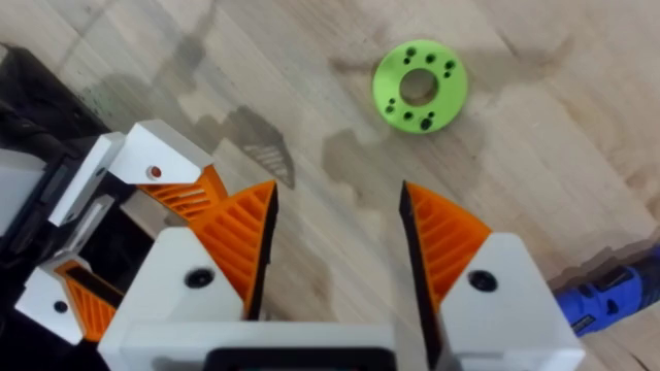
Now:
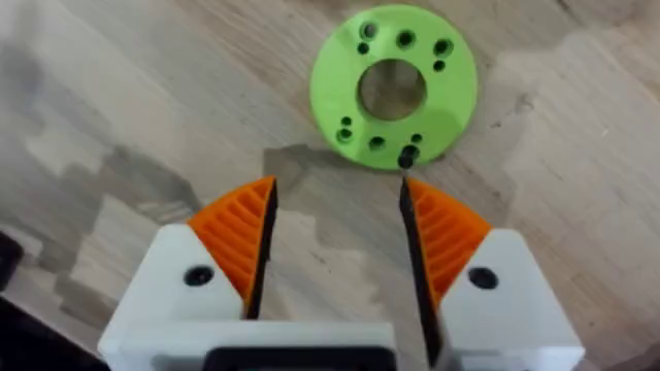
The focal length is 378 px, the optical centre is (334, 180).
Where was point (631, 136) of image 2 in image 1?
[550, 128]
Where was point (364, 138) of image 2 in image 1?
[401, 112]
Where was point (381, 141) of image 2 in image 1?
[410, 115]
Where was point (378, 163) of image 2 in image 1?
[408, 127]
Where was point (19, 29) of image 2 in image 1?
[198, 28]
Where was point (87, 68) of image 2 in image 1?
[234, 56]
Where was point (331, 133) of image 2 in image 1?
[382, 107]
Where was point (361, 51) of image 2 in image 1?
[405, 62]
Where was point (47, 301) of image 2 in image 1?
[155, 216]
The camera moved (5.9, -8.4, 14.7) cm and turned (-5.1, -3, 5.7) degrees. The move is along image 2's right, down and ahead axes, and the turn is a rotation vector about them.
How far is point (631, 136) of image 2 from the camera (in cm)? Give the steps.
Match in image 1: (550, 128)
Lens distortion: small
Corrected for the turn = (550, 128) rotated by (5.1, 3, -5.7) degrees = (573, 67)
Disparity in y = 67 − 136 = -69 px
Pixels from centre = 67 − 180 = -113 px
Depth = (focal length × move down − pixels from centre × move ahead) / disparity = (378 × (-8.4) − (-113) × 14.7) / (-69) = (-3175.2 − (-1661.1)) / (-69) = -1514.1 / (-69) = 21.9 cm
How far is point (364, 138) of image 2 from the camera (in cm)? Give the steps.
Match in image 1: (401, 112)
Lens distortion: small
Corrected for the turn = (401, 112) rotated by (5.1, 3, -5.7) degrees = (414, 68)
Disparity in y = 68 − 138 = -70 px
Pixels from centre = 68 − 180 = -112 px
Depth = (focal length × move down − pixels from centre × move ahead) / disparity = (378 × (-8.4) − (-112) × 14.7) / (-70) = (-3175.2 − (-1646.4)) / (-70) = -1528.8 / (-70) = 21.8 cm
